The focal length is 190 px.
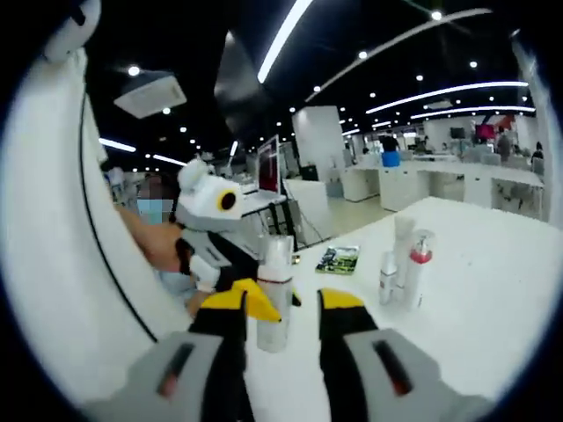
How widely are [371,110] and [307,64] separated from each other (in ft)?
11.064

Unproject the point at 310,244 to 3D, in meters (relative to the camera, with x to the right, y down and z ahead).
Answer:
(0.345, 0.454, 2.284)

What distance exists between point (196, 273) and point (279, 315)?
85 millimetres

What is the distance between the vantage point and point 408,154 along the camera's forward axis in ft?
11.422

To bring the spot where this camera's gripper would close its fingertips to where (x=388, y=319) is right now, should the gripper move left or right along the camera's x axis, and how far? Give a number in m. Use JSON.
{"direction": "right", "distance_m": 0.196}

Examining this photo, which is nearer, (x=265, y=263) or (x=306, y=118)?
(x=265, y=263)

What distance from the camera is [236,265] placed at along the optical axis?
20.6cm

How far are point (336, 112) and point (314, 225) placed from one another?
12.625ft

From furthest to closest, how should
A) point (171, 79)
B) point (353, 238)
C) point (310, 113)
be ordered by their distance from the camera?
point (310, 113), point (171, 79), point (353, 238)

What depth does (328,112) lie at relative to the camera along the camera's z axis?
4472 millimetres

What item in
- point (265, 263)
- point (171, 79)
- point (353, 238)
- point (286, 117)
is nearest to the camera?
point (265, 263)

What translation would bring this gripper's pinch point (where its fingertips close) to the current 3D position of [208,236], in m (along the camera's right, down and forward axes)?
(-0.098, -0.024, 0.075)

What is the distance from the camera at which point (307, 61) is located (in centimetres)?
250.5

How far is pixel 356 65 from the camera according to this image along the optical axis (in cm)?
240.0

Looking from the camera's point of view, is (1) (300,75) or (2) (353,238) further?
(1) (300,75)

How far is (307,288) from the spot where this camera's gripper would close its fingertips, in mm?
352

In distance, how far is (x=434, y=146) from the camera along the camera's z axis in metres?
4.139

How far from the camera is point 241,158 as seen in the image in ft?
15.196

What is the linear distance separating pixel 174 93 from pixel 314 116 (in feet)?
11.561

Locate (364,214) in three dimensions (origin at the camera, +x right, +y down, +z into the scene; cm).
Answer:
(137.5, 10.1, 288.7)

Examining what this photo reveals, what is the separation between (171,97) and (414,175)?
3748mm

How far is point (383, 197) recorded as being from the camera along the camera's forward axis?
2847 millimetres

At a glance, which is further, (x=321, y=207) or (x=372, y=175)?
(x=372, y=175)

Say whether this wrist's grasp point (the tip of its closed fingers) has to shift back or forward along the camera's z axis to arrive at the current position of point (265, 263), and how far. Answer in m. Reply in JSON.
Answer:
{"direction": "forward", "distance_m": 0.028}

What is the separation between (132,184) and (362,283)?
5.436m

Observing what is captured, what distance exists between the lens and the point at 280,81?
3142 mm

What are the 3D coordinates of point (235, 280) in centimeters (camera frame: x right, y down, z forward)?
(-4.2, 6.4, 15.2)
